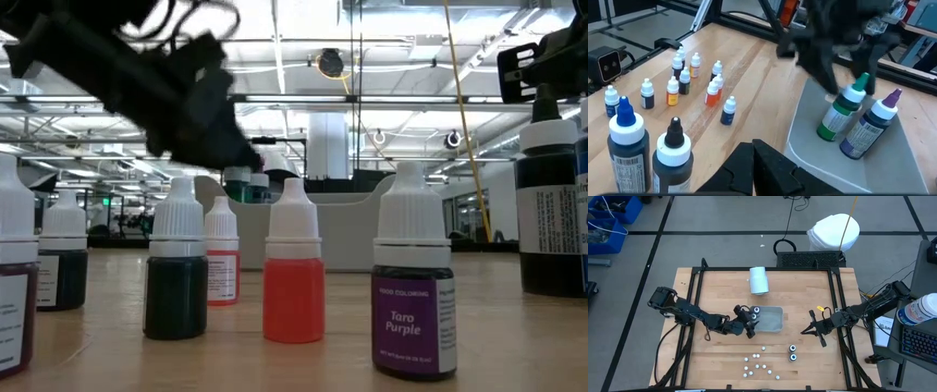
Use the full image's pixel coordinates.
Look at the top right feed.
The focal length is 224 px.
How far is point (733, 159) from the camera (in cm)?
8.1
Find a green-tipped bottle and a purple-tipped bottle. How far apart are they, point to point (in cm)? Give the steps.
Green-tipped bottle: pixel (840, 110), depth: about 32.3 cm
Purple-tipped bottle: pixel (869, 128), depth: about 30.3 cm
Difference in the image plane: about 3.9 cm
Depth difference = 32.3 - 30.3 = 2.0 cm
Distance = sqrt(difference in the image plane^2 + depth difference^2) = sqrt(3.9^2 + 2.0^2) = 4.4 cm
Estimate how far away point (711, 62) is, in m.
0.500
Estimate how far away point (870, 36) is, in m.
0.327
